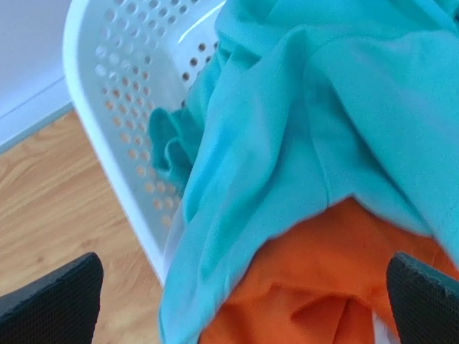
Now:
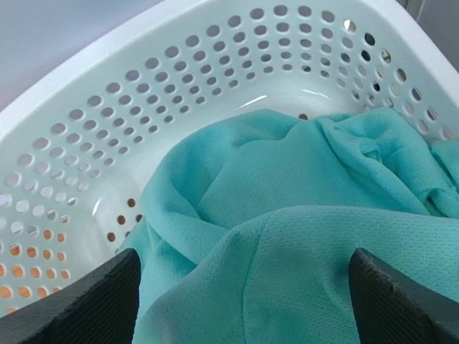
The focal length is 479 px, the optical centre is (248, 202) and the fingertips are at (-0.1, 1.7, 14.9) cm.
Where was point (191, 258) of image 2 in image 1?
[259, 53]
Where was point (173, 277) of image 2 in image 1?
[243, 71]
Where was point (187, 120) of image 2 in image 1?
out of view
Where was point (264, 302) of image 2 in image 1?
[318, 79]
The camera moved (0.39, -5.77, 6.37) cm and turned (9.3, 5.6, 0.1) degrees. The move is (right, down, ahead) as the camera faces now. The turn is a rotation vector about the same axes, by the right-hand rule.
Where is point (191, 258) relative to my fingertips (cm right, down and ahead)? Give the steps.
Match in image 1: (259, 53)
Lens distortion: small
With the camera's turn undone = (259, 53) rotated by (-9.3, -5.6, -0.1) degrees = (212, 135)
Shift in y = 135 - 258 = -123 px
Pixels from centre = 135 - 202 = -67 px
Depth = (focal length * move down - pixels from centre * move ahead) / shift = (479 * (-5.77) - (-67) * 6.37) / (-123) = (-2763.83 - (-426.79)) / (-123) = -2337.04 / (-123) = 19.0 cm
Right of the camera = (x - centre x) * depth / focal length = (191 - 248) * 19.0 / 479 = -2.3 cm
Down from the camera = (y - centre y) * depth / focal length = (258 - 202) * 19.0 / 479 = 2.2 cm
Offset = (right, down, depth) - fingertips = (-2.3, 2.2, 19.0) - (-0.1, 1.7, 14.9) = (-2.2, 0.5, 4.1) cm
Would the fingertips close on that exact spot? no
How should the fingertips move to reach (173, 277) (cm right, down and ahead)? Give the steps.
Match in image 1: (243, 71)
Lens distortion: small
With the camera's turn undone = (243, 71) rotated by (-9.3, -5.6, -0.1) degrees = (197, 151)
Shift in y = 151 - 277 = -126 px
Pixels from centre = 151 - 202 = -51 px
Depth = (focal length * move down - pixels from centre * move ahead) / shift = (479 * (-5.77) - (-51) * 6.37) / (-126) = (-2763.83 - (-324.87)) / (-126) = -2438.96 / (-126) = 19.4 cm
Right of the camera = (x - centre x) * depth / focal length = (173 - 248) * 19.4 / 479 = -3.0 cm
Down from the camera = (y - centre y) * depth / focal length = (277 - 202) * 19.4 / 479 = 3.0 cm
Offset = (right, down, depth) - fingertips = (-3.0, 3.0, 19.4) - (-0.1, 1.7, 14.9) = (-2.9, 1.3, 4.5) cm
Would the fingertips close on that exact spot? no
